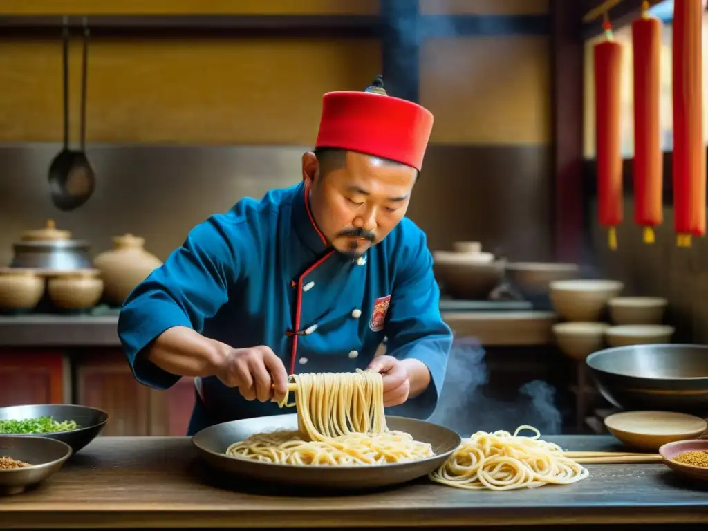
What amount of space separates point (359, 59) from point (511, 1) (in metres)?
0.97

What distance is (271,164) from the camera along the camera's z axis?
5.20 metres

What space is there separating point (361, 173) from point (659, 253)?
101 inches

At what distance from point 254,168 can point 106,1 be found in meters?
1.31

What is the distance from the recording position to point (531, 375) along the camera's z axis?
14.5 ft

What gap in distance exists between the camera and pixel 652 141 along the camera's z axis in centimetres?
322

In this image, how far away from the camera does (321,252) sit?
242cm

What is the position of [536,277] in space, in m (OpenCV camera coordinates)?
(0.93, 0.06, 4.50)

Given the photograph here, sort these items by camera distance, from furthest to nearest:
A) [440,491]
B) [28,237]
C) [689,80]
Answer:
[28,237], [689,80], [440,491]

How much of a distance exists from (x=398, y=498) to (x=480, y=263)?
278cm

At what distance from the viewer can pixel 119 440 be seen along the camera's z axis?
91.5 inches

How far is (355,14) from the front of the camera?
201 inches

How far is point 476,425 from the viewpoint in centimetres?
452

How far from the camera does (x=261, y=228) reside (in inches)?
95.7

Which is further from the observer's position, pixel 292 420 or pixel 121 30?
pixel 121 30

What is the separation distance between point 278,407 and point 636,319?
208 centimetres

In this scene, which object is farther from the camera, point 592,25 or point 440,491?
point 592,25

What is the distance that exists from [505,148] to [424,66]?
691mm

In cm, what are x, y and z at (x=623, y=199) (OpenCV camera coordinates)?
(142, -35, 462)

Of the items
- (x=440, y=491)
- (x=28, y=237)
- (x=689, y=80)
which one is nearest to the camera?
(x=440, y=491)

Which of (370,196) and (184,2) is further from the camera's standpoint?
(184,2)

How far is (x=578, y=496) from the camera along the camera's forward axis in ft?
5.93

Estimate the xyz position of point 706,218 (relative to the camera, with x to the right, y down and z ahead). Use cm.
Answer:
(142, -19, 354)
